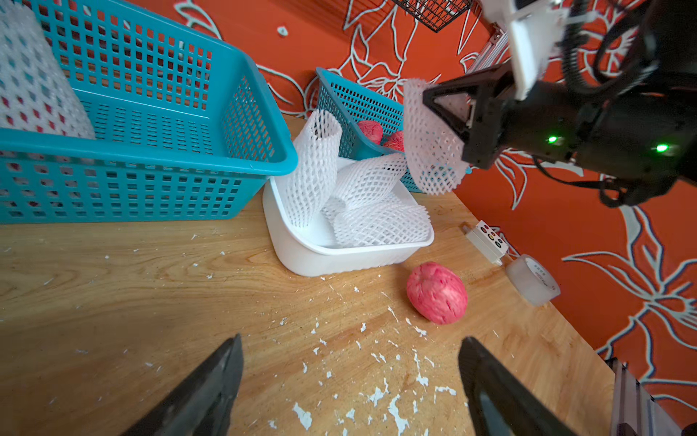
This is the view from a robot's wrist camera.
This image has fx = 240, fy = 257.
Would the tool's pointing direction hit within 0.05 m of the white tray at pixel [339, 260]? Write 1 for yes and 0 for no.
0
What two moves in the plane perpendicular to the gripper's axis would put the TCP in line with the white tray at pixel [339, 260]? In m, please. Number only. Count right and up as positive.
(-0.014, -0.080)
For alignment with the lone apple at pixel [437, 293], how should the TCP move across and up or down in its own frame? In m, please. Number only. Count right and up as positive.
(0.103, -0.128)
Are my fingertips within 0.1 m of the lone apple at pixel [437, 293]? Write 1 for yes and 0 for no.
0
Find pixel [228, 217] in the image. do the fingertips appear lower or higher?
lower
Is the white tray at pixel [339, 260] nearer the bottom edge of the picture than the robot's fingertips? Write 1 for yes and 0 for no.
0
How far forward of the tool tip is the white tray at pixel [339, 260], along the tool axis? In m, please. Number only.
0.156
